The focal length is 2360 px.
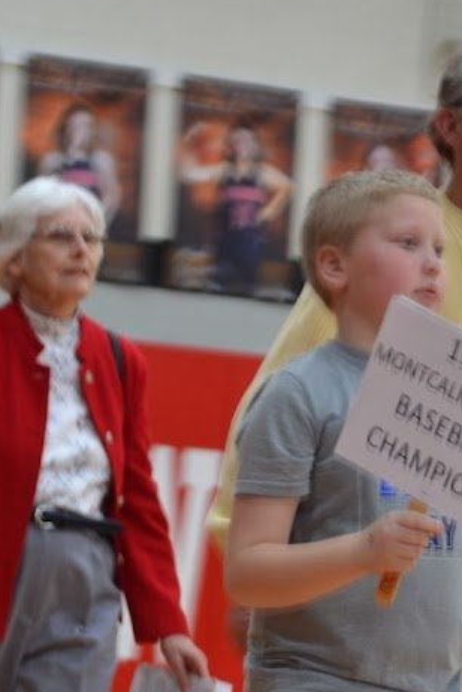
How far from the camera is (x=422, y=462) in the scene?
2.93 metres

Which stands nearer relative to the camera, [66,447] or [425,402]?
[425,402]

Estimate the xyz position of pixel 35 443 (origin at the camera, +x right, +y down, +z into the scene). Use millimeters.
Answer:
(-386, 192, 4676)

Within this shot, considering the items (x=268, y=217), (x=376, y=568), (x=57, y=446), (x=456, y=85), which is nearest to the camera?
(x=376, y=568)

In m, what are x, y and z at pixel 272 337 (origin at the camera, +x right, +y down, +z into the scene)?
(0.20, -0.04, 11.16)

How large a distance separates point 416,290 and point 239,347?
8.09m

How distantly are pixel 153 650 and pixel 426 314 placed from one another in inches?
302

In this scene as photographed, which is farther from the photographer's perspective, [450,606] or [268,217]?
[268,217]

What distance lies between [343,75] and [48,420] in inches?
272

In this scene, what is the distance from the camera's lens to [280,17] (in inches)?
446

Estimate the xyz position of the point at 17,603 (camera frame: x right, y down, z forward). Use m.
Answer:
(-0.42, 0.50, 4.59)

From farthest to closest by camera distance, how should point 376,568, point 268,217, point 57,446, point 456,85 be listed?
1. point 268,217
2. point 57,446
3. point 456,85
4. point 376,568

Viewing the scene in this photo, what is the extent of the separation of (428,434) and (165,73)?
8292 millimetres

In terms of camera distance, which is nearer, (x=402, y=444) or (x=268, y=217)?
(x=402, y=444)

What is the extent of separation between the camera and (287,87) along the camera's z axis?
1132cm

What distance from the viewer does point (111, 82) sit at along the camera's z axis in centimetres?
1096

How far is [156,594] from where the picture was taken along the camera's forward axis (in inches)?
189

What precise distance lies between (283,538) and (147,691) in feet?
5.12

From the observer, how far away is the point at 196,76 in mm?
11118

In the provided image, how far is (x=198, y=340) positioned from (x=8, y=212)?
6.32m

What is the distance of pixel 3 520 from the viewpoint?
15.2ft

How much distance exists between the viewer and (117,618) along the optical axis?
4762mm

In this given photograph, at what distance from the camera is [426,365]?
116 inches
